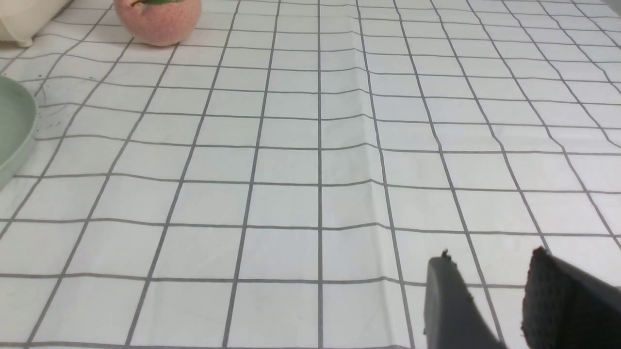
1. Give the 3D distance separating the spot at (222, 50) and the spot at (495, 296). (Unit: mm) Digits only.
331
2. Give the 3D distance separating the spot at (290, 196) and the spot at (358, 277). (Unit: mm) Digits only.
74
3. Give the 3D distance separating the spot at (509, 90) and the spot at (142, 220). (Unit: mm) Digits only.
322
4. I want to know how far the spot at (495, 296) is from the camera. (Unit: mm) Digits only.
241
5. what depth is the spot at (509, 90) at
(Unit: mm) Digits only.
395
